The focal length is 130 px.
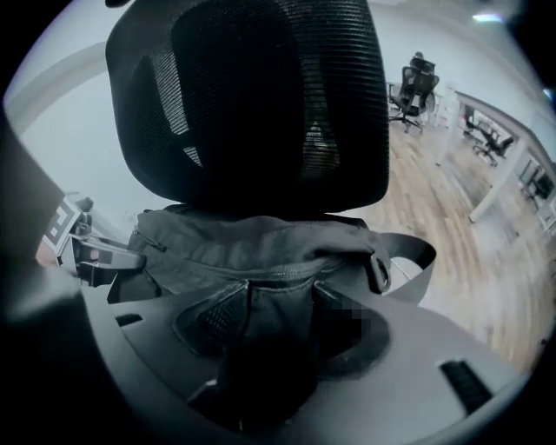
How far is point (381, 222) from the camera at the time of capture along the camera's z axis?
25.04 inches

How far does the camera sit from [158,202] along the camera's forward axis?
794 mm

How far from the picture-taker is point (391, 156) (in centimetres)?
93.0
